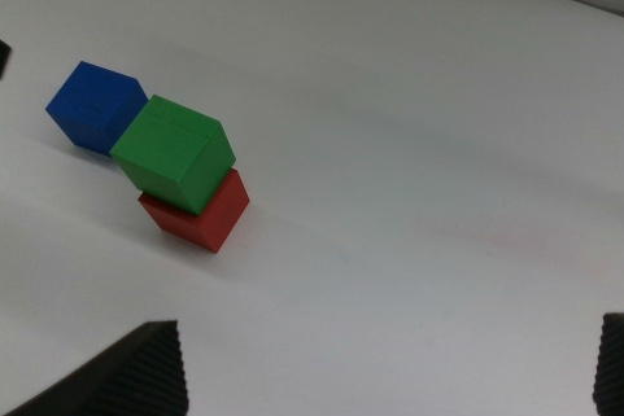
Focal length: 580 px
With col = 1 - int(2 * x / width), which index would the small matte solid-red cube at pixel 204,228 get, column 0 or column 1? column 1
Trimming the image from the bottom edge upward, which of the small matte solid-red cube at pixel 204,228 or the green cube at pixel 171,152 stays visible longer? the green cube
Would taping a card over the right half of the image leave the green cube at pixel 171,152 mostly uncovered? yes
